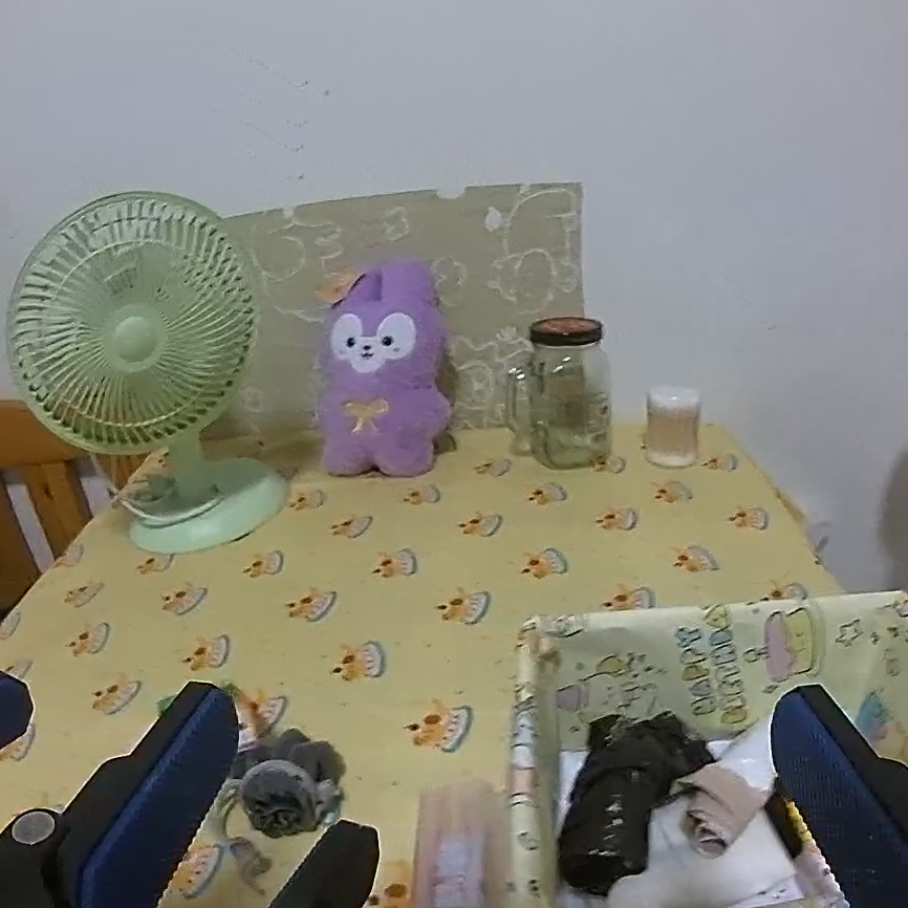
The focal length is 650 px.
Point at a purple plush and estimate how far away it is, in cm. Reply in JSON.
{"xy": [382, 411], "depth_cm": 61.8}
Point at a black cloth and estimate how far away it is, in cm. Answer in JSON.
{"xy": [632, 765], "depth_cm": 23.9}
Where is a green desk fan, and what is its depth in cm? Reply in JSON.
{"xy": [131, 316], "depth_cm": 40.7}
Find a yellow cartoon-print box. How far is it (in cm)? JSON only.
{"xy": [714, 666], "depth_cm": 28.5}
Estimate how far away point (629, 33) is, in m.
0.535
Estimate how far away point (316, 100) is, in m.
0.567
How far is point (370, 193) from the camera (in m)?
0.621
